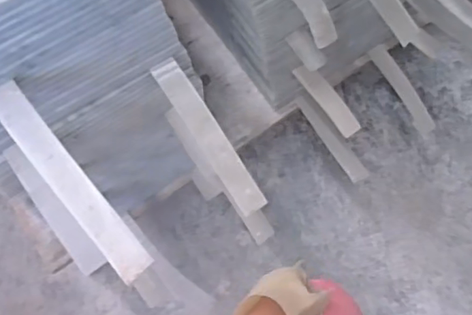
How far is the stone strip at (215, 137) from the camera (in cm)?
74.3
